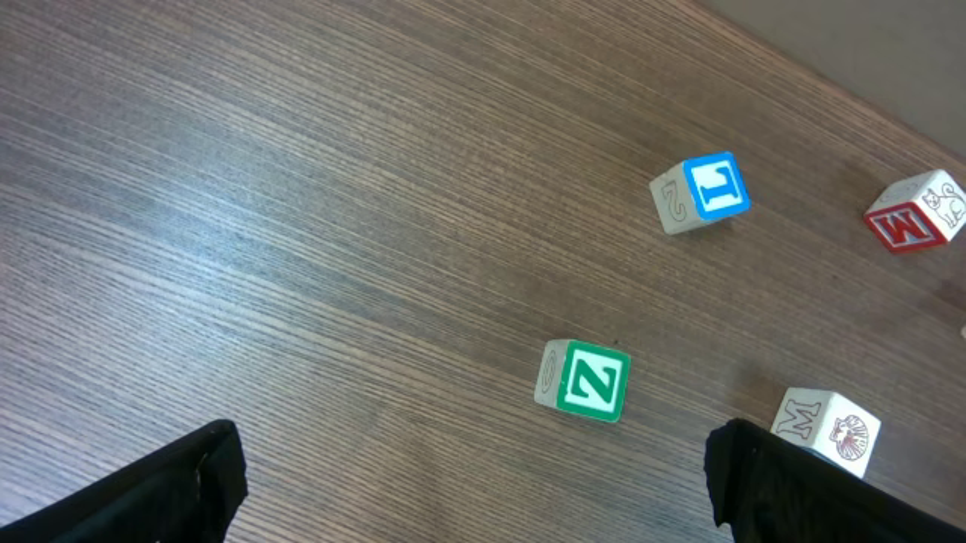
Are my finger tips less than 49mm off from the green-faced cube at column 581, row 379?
No.
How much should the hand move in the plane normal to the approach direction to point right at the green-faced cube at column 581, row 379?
Right by 42mm; down by 60mm.
